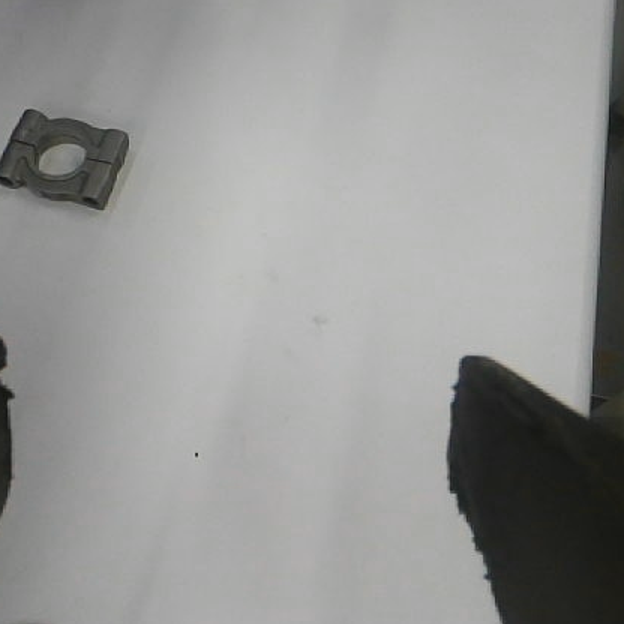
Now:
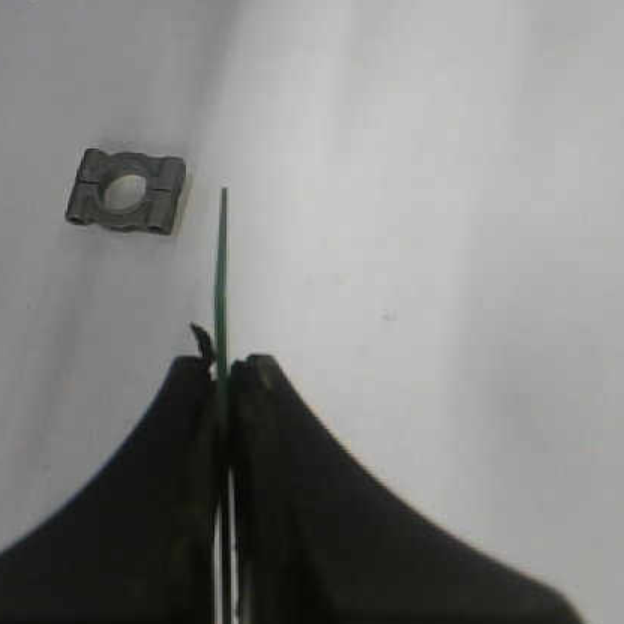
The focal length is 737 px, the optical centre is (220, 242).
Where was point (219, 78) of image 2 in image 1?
[175, 60]
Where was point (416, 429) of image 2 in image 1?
[332, 434]
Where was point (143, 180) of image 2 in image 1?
[82, 150]
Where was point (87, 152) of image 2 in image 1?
[27, 112]
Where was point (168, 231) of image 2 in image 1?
[103, 205]
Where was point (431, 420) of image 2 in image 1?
[348, 427]
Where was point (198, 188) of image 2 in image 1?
[140, 165]
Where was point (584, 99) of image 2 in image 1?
[529, 131]
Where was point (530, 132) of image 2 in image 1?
[474, 156]
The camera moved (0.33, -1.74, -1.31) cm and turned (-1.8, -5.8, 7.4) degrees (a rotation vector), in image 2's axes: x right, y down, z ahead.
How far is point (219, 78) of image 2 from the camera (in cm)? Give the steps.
Same point in image 1: (175, 60)
Lens distortion: small
Without the rotation = (175, 60) rotated by (1.8, 5.8, -7.4) degrees = (225, 38)
Disparity in y = 38 − 78 = -40 px
Pixels from centre = 38 − 242 = -204 px
Depth = (focal length × move down − pixels from centre × move ahead) ÷ disparity = (737 × (-1.74) − (-204) × (-1.31)) ÷ (-40) = (-1282.38 − 267.24) ÷ (-40) = -1549.62 ÷ (-40) = 38.7 cm
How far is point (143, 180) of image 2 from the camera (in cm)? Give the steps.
Same point in image 1: (82, 150)
Lens distortion: small
Without the rotation = (82, 150) rotated by (1.8, 5.8, -7.4) degrees = (145, 142)
Disparity in y = 142 − 180 = -38 px
Pixels from centre = 142 − 242 = -100 px
Depth = (focal length × move down − pixels from centre × move ahead) ÷ disparity = (737 × (-1.74) − (-100) × (-1.31)) ÷ (-38) = (-1282.38 − 131) ÷ (-38) = -1413.38 ÷ (-38) = 37.2 cm
